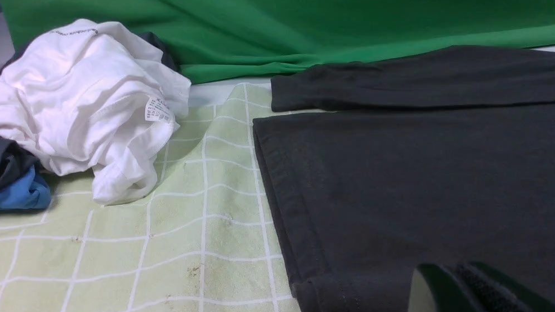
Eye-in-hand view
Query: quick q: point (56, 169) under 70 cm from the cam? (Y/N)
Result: Y
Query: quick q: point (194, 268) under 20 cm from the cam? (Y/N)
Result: N
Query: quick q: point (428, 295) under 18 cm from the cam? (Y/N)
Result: Y
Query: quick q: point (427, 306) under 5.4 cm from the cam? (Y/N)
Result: N
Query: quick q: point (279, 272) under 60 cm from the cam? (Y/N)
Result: Y
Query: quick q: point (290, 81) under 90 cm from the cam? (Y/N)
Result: Y
